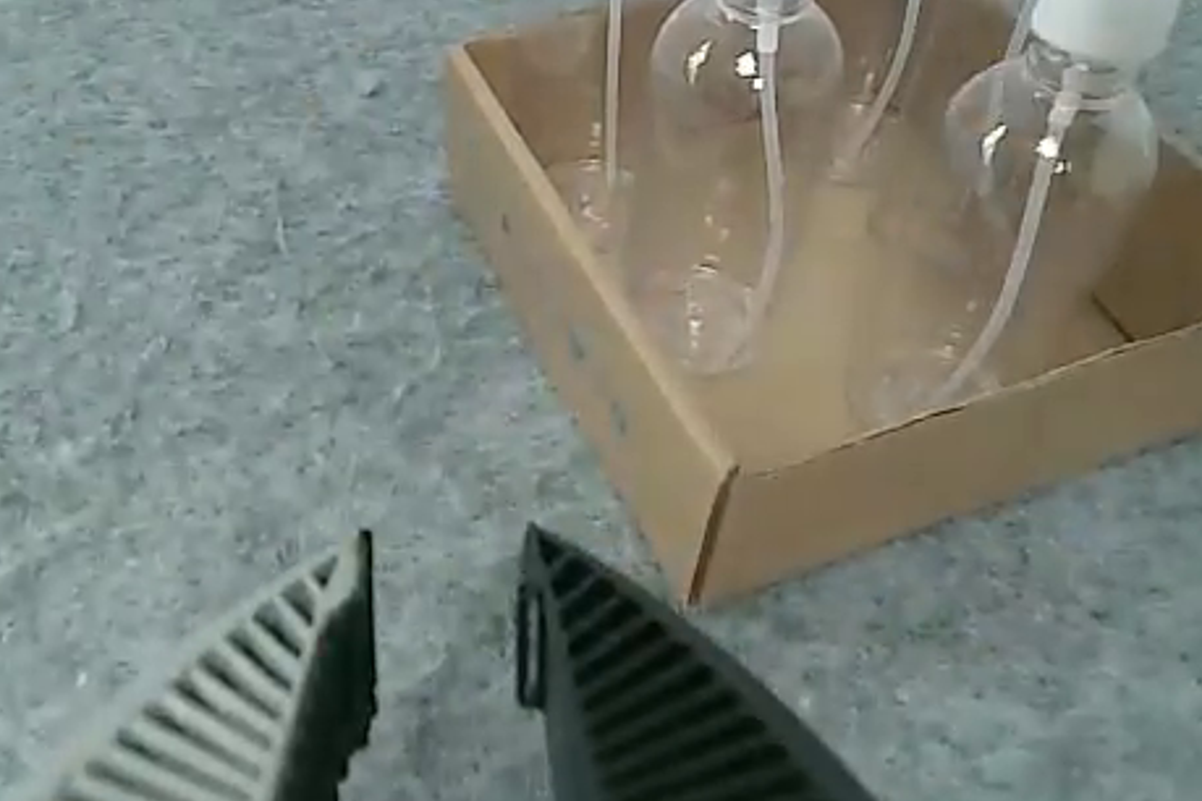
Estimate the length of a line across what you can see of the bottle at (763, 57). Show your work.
Actual span ≈ 3.9 cm
Edges: (662, 33), (842, 77)
Span in pixels = √((842 − 662)² + (77 − 33)²) = 185 px
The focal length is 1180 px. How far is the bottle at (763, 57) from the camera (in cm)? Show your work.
Distance from the camera = focal length × actual span ÷ span in pixels = 1180 × 3.9 ÷ 185 = 24.9 cm
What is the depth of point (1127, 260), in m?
0.307
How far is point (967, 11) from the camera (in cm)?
34.0
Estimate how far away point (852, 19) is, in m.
0.354
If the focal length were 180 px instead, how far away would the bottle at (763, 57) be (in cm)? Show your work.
Distance from the camera = focal length × actual span ÷ span in pixels = 180 × 3.9 ÷ 185 = 3.8 cm
